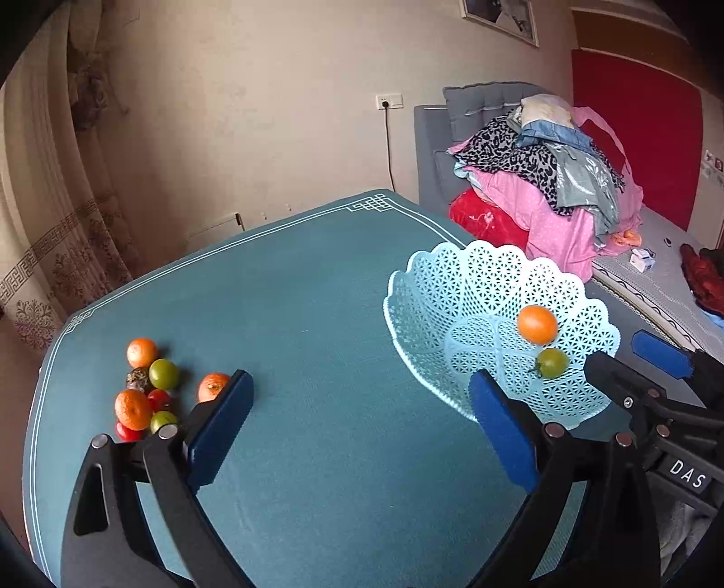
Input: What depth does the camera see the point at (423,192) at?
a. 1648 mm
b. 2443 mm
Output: a. 1648 mm
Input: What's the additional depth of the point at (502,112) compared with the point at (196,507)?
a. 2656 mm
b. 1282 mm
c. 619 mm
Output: b. 1282 mm
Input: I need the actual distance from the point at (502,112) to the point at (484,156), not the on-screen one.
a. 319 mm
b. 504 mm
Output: b. 504 mm
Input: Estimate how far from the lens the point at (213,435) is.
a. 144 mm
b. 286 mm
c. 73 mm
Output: c. 73 mm
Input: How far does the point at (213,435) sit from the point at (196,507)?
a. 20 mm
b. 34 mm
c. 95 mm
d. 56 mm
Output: b. 34 mm
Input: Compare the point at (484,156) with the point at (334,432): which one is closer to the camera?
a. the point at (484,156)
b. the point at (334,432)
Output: b. the point at (334,432)
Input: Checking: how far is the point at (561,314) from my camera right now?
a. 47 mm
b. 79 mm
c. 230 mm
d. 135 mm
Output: c. 230 mm
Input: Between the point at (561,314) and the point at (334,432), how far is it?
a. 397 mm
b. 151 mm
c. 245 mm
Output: c. 245 mm
